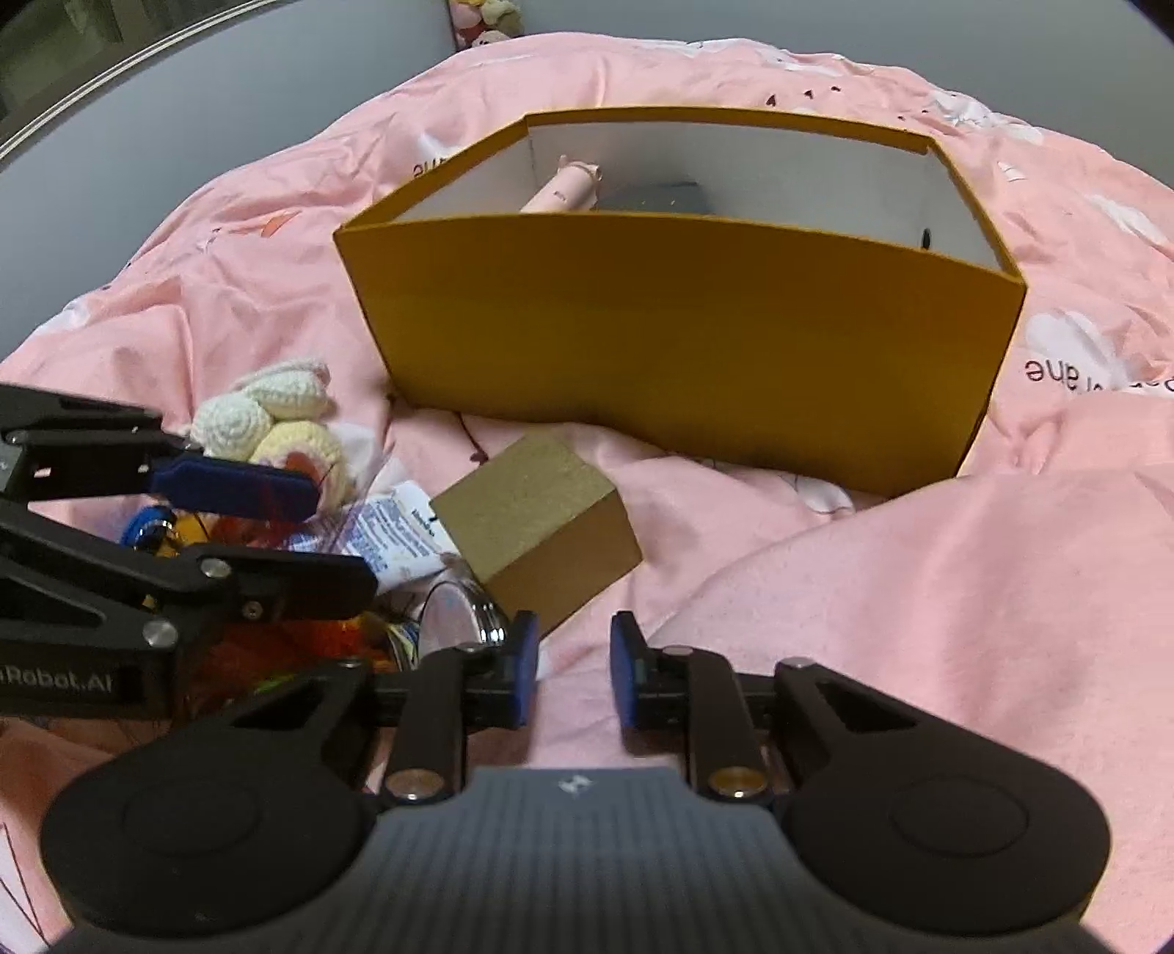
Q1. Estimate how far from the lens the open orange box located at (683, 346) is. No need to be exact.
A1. 21 cm.

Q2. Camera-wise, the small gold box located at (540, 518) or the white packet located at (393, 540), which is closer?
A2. The small gold box.

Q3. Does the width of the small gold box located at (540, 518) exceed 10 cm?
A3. No.

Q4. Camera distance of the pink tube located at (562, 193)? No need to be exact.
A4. 32 cm.

